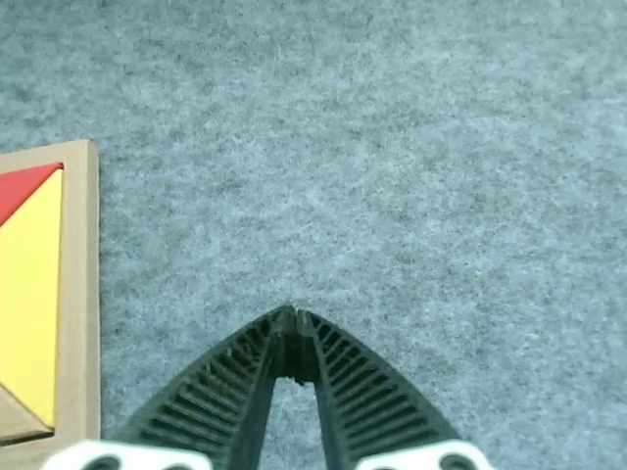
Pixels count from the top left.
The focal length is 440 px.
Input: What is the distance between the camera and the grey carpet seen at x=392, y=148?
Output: About 17.8 cm from the camera.
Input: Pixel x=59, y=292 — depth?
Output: It's roughly 15.5 cm from the lens.
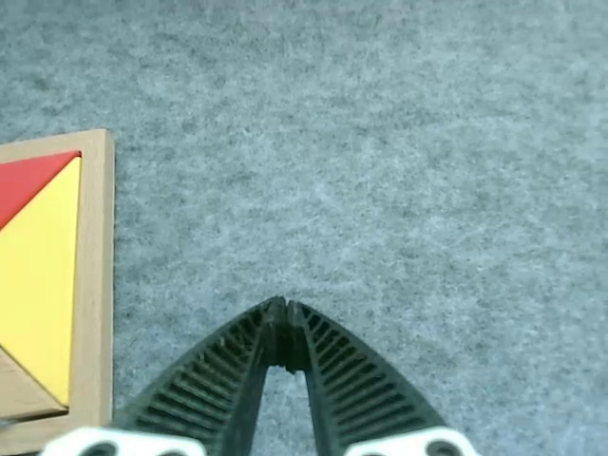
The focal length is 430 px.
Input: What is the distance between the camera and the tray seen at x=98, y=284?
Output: About 15.5 cm from the camera.
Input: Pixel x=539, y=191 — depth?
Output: It's roughly 16.7 cm from the lens.
